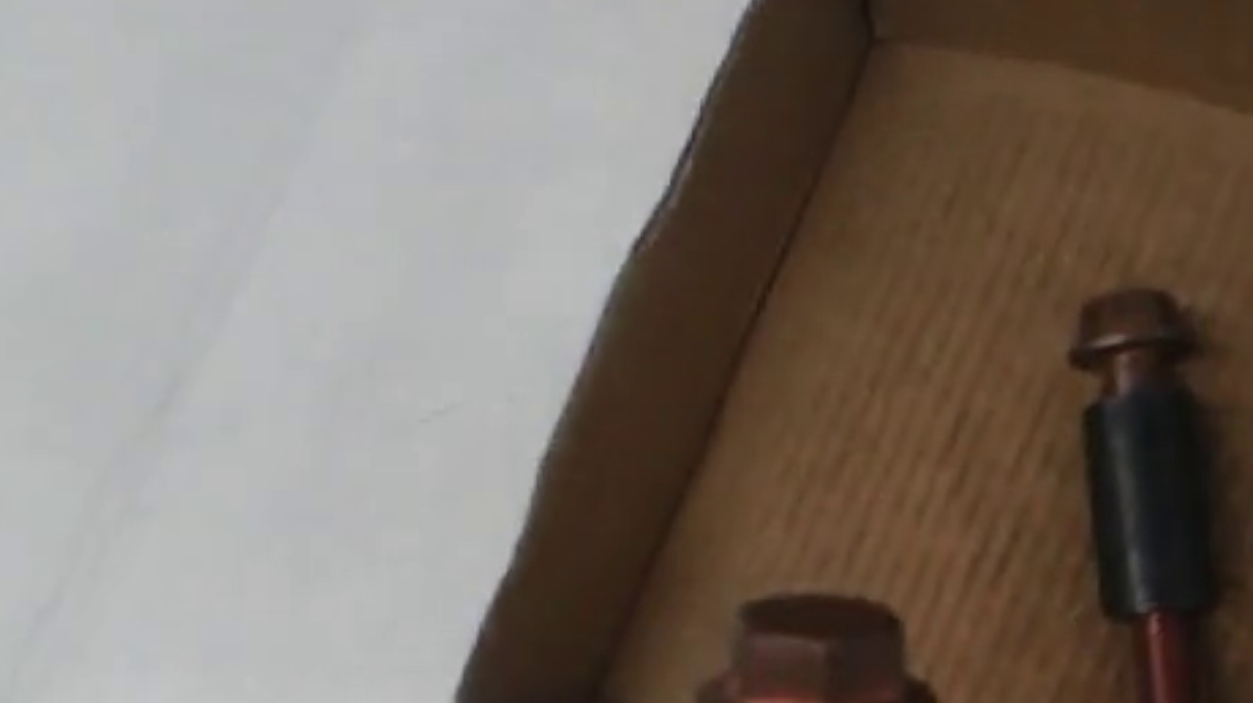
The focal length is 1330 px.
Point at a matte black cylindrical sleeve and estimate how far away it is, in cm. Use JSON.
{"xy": [1142, 434], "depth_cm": 20.9}
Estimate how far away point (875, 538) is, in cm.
23.3
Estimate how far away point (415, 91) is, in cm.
27.5
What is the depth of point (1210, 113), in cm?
23.0
